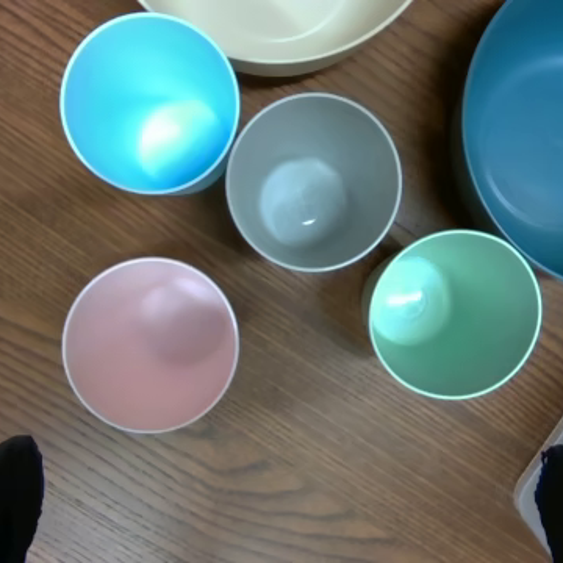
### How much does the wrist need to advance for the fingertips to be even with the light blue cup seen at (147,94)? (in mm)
225 mm

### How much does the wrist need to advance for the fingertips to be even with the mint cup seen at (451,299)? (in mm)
200 mm

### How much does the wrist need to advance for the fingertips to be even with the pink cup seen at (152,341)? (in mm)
178 mm

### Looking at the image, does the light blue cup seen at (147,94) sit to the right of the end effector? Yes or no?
No

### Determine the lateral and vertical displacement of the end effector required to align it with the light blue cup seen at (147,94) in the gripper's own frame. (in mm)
81 mm to the left / 43 mm up

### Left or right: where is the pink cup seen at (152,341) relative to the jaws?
Left

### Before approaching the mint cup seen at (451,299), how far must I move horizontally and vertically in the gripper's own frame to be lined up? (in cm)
9.4 cm to the right / 7.1 cm down

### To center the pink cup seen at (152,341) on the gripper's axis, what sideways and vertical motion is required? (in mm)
83 mm to the left / 87 mm down

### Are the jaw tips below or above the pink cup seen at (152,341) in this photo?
Below

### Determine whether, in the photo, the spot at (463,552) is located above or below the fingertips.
Below

